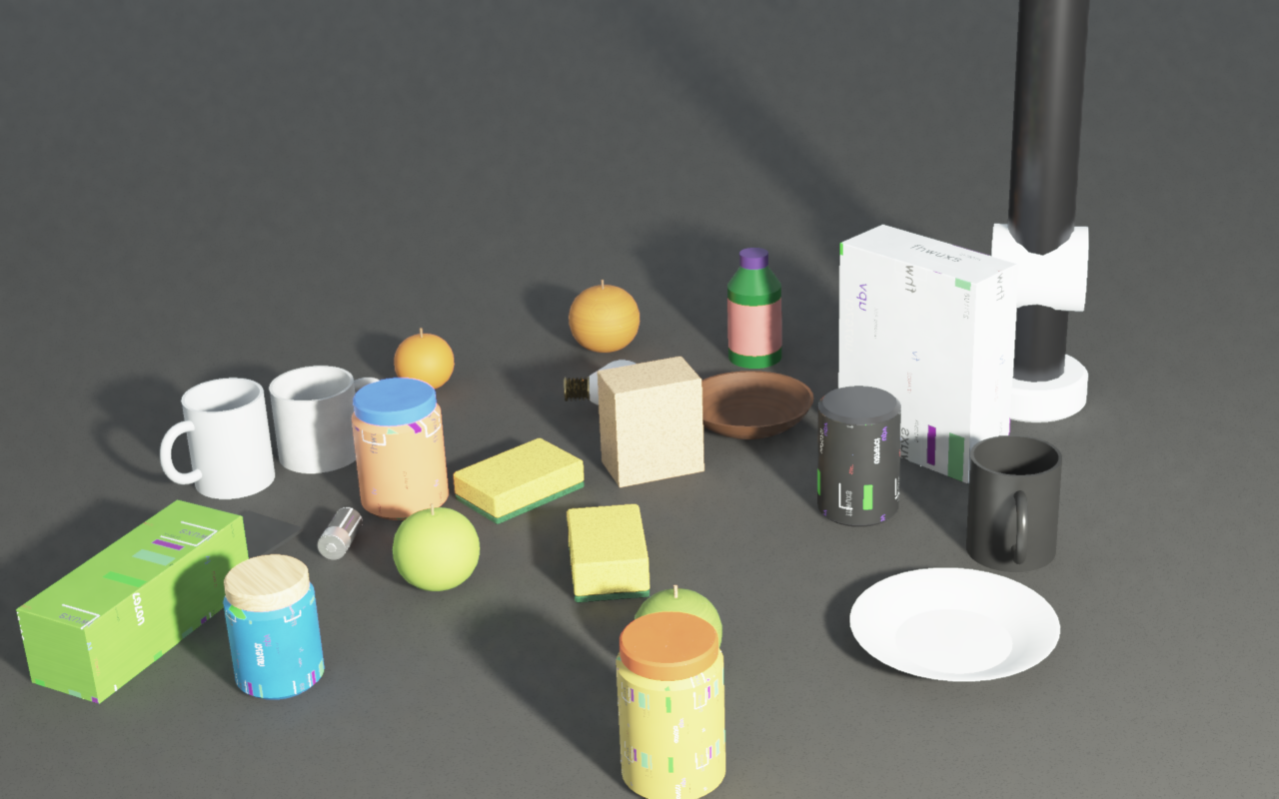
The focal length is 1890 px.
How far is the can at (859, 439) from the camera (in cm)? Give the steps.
Real size ≈ 12.7 cm
Edges: (859, 386), (859, 526)
Size in pixels = 526 − 386 = 140 px
Distance = focal length × real size / size in pixels = 1890 × 12.7 / 140 = 171.4 cm
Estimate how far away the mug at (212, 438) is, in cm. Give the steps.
Real size ≈ 11.5 cm
Edges: (205, 383), (221, 497)
Size in pixels = √((221 − 205)² + (497 − 383)²) = 115 px
Distance = focal length × real size / size in pixels = 1890 × 11.5 / 115 = 189.0 cm
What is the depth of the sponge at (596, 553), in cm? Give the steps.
Real size ≈ 6.4 cm
Edges: (570, 556), (645, 550)
Size in pixels = √((645 − 570)² + (556 − 550)²) = 75 px
Distance = focal length × real size / size in pixels = 1890 × 6.4 / 75 = 161.3 cm
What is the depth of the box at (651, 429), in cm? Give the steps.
Real size ≈ 11.2 cm
Edges: (648, 362), (654, 480)
Size in pixels = √((654 − 648)² + (480 − 362)²) = 118 px
Distance = focal length × real size / size in pixels = 1890 × 11.2 / 118 = 179.4 cm
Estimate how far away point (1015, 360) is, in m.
1.88
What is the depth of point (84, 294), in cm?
227.5
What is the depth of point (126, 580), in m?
1.53
